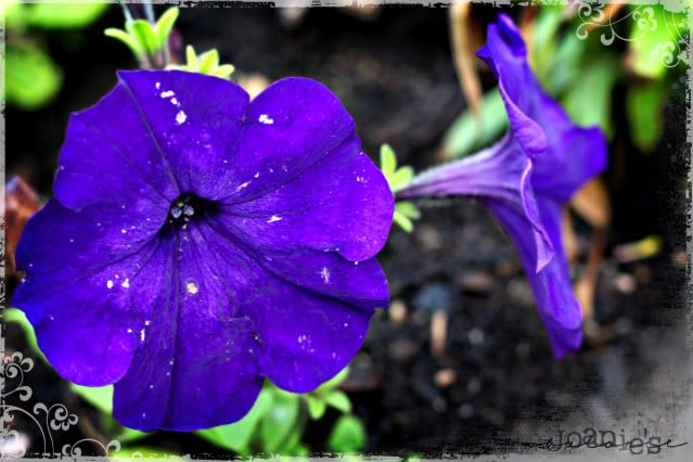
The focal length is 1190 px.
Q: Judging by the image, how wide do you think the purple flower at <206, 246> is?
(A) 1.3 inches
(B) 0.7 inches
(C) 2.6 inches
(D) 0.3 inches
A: C
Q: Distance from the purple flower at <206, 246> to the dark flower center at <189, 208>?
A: 0.3 inches
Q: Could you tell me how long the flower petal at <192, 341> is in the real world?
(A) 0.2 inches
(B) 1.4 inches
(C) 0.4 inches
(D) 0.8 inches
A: B
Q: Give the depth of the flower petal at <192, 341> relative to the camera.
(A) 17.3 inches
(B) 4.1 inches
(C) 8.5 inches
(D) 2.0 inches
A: C
